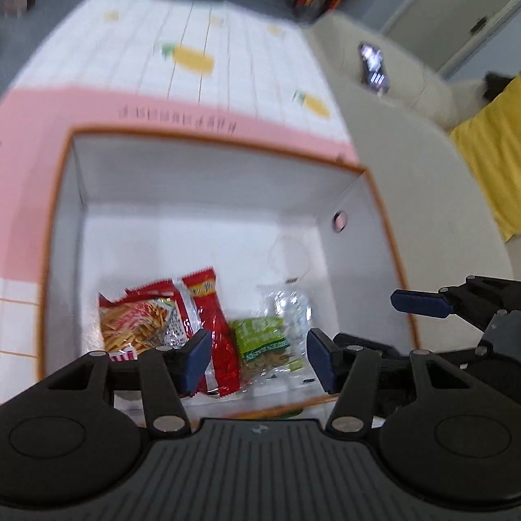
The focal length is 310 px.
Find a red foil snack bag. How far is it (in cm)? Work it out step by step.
Position in the image: (200, 282)
Opposite edges: (197, 272), (235, 391)
Apparent span = √((235 - 197)² + (391 - 272)²) = 125 px
Actual span ≈ 12.0 cm
Depth = focal length × actual span / apparent span = 310 × 12.0 / 125 = 29.8 cm
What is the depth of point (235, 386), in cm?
26.2
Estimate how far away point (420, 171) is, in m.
0.599
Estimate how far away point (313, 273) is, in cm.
36.5
